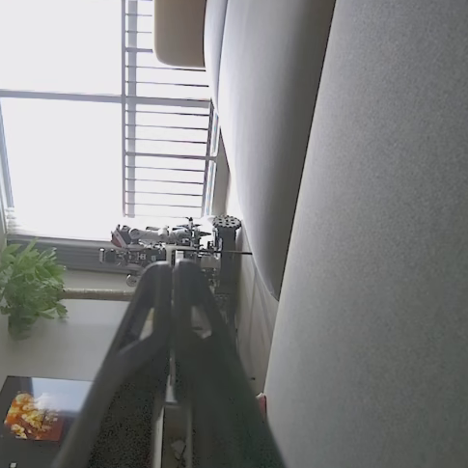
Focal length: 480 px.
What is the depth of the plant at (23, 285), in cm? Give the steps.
True size: about 69.7 cm
Opposite edges: (22, 245), (26, 334)
Apparent size = sqrt((26 - 22)^2 + (334 - 245)^2) = 89 px
Depth = focal length * true size / apparent size = 480 * 69.7 / 89 = 375.9 cm
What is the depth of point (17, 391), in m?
3.112
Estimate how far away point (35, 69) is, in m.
3.827
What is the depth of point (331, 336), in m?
0.331
